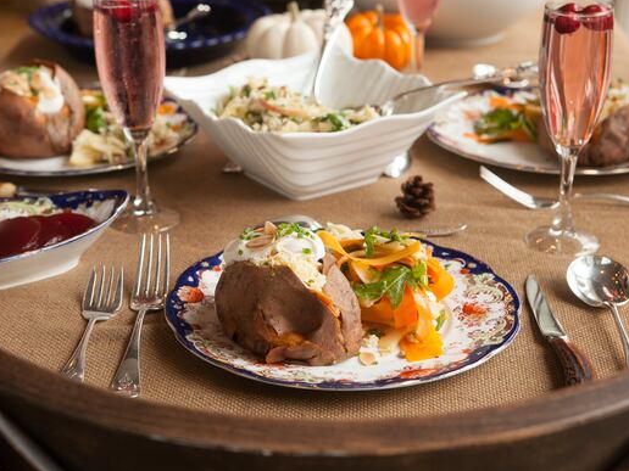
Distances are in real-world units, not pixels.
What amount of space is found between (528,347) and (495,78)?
616 millimetres

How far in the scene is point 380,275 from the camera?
973mm

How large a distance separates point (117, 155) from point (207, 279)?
18.8 inches

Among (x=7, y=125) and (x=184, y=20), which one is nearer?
(x=7, y=125)

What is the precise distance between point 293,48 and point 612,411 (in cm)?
140

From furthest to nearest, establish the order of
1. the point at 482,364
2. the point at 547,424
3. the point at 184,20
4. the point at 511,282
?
the point at 184,20, the point at 511,282, the point at 482,364, the point at 547,424

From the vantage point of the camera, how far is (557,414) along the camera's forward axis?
1.75 feet

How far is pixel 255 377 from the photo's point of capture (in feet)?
2.85

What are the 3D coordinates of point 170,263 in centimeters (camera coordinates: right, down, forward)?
(-17, 3, 118)

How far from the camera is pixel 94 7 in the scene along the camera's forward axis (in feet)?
4.10

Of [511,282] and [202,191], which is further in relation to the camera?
[202,191]

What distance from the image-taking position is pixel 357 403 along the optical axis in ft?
2.89

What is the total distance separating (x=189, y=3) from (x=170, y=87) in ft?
3.10

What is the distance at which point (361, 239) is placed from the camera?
1.04 metres

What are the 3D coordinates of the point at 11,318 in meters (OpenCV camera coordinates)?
(-0.33, 0.09, 1.05)

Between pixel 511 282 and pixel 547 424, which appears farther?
pixel 511 282

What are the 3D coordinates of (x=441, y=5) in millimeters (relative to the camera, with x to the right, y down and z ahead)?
(273, -494, 2086)

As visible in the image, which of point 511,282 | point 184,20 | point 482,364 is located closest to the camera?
point 482,364

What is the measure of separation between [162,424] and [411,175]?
96 cm

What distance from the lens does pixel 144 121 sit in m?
1.29

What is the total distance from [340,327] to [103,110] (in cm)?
83

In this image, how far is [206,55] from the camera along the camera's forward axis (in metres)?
2.02

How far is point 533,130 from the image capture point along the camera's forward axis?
4.97 feet
